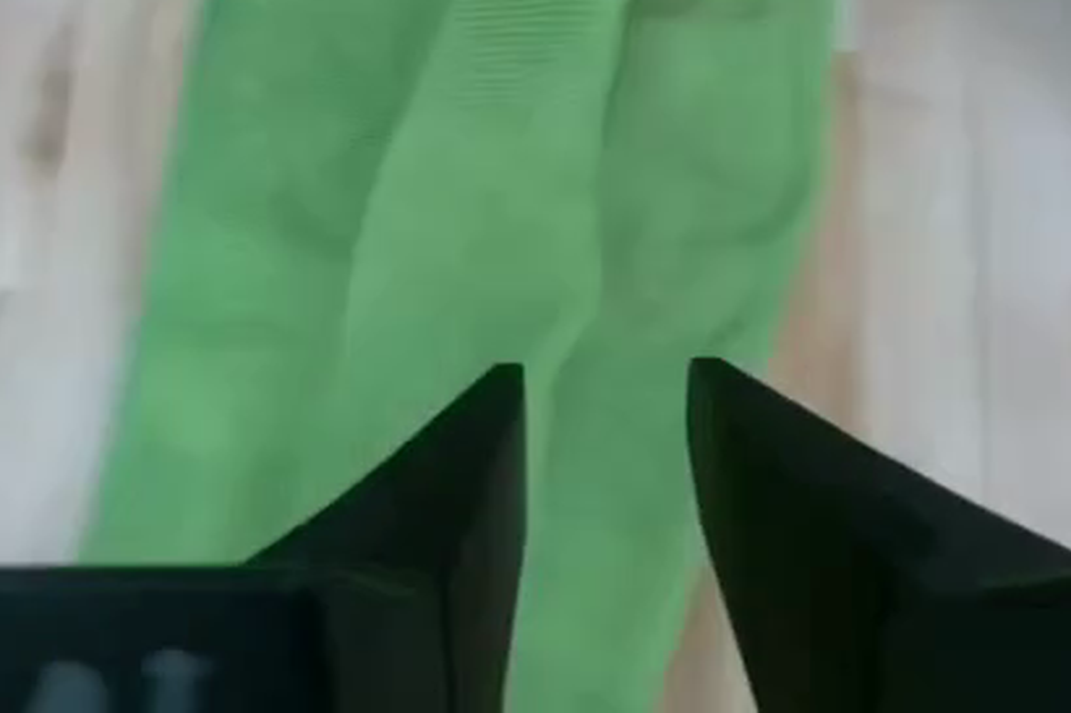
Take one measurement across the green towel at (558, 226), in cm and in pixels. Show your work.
True size ≈ 19.3 cm
Edge pixels: (179, 143), (786, 277)
Apparent size = √((786 − 179)² + (277 − 143)²) = 622 px
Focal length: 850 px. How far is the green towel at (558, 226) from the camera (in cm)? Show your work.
Depth = focal length × true size / apparent size = 850 × 19.3 / 622 = 26.4 cm
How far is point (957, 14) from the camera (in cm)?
31.5
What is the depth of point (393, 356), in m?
0.245
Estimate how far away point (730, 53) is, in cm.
29.0
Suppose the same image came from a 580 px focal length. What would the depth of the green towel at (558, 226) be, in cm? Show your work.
Depth = focal length × true size / apparent size = 580 × 19.3 / 622 = 18.0 cm
